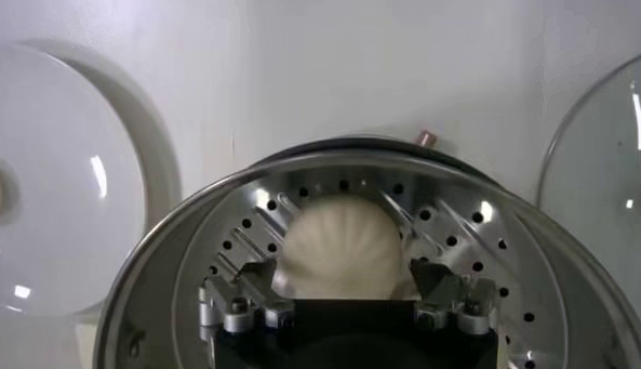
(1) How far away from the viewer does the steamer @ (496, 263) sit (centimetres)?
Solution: Depth: 23.2 cm.
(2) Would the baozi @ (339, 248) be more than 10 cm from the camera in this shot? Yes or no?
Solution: yes
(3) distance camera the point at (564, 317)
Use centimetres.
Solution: Close to 22.7 cm.
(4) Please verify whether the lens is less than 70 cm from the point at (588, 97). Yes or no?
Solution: yes
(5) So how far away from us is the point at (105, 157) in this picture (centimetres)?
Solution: I'd say 41.2 cm.
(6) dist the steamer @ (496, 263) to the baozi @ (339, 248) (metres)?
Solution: It's about 0.104 m.
